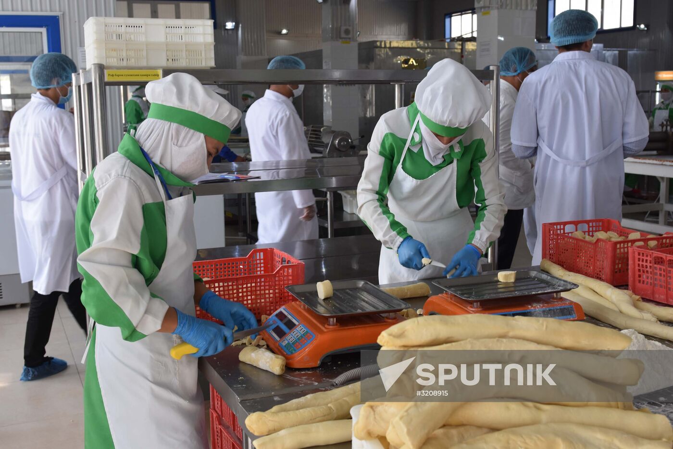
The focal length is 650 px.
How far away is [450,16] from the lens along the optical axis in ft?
45.7

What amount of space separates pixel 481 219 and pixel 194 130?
123 centimetres

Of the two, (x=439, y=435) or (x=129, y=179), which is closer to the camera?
(x=439, y=435)

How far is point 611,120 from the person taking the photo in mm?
3410

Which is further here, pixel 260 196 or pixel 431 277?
pixel 260 196

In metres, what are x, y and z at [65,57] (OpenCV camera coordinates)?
(-1.71, -1.06, 4.09)

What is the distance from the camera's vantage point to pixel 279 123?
4.42 metres

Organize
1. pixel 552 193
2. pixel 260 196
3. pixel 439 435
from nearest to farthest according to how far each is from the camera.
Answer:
1. pixel 439 435
2. pixel 552 193
3. pixel 260 196

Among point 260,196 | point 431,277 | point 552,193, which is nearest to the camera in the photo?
point 431,277

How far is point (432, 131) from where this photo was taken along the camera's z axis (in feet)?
7.44

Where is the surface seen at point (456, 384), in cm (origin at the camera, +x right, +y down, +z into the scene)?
(20, 26, 107)

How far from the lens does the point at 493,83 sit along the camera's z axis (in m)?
3.30

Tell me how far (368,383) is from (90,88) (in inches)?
91.1

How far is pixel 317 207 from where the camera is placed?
21.4 ft

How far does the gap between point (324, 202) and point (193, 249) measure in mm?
4567

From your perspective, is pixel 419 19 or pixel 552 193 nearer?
pixel 552 193

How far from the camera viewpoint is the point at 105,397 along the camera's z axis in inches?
67.1

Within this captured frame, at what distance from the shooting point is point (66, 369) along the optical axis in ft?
12.7

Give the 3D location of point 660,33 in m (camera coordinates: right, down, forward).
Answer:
(5.80, -3.41, 11.58)

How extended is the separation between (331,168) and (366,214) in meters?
2.03

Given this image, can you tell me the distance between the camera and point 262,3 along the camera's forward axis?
12.3m

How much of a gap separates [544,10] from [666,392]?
42.1ft

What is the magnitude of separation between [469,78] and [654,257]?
0.84 metres
